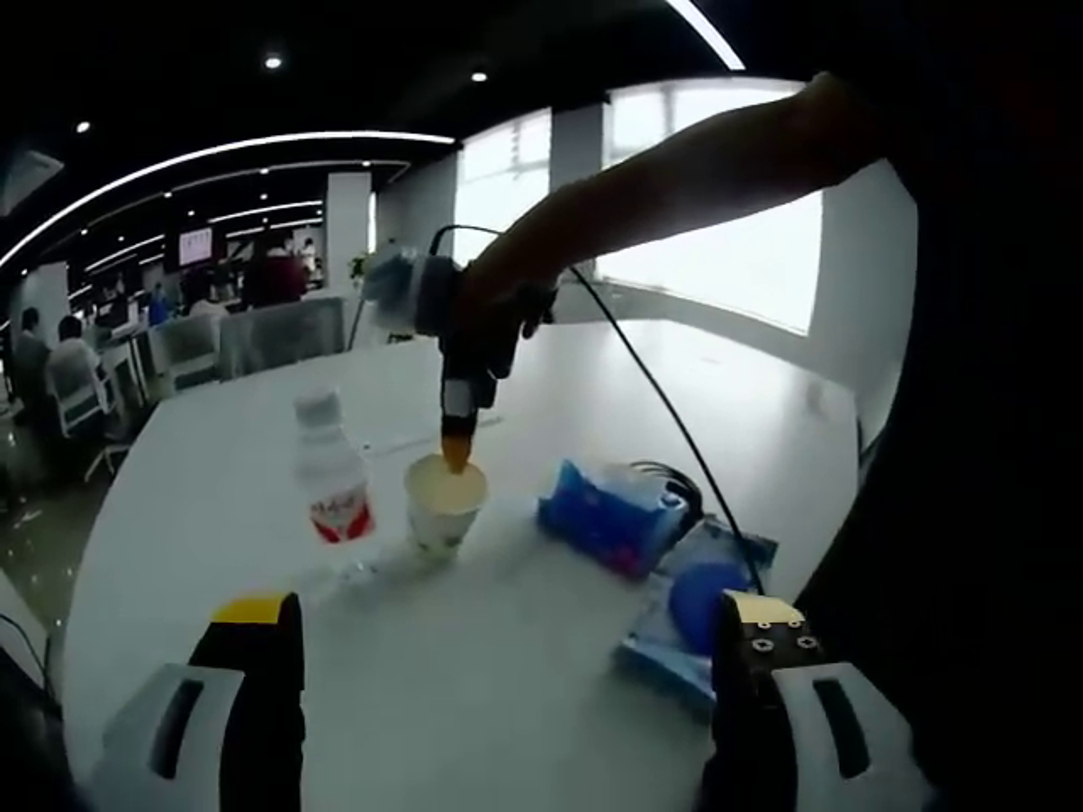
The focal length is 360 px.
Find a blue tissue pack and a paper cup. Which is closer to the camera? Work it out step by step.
Blue tissue pack: at (621, 533), depth ≈ 33.2 cm
Paper cup: at (445, 499), depth ≈ 28.5 cm
Compare the depths: 28.5 < 33.2
Closer to the camera: paper cup
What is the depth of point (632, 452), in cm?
52.8
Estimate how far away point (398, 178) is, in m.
4.827
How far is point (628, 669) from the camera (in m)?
0.229
